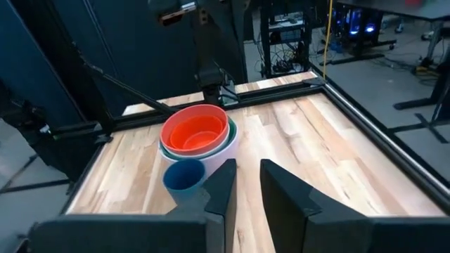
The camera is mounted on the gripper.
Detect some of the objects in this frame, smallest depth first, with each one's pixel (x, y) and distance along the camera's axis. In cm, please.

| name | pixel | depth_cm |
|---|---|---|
| blue cup | [183, 178] | 43.4 |
| pink bowl | [211, 163] | 45.8 |
| green bowl | [233, 127] | 51.3 |
| red bowl | [199, 131] | 56.4 |

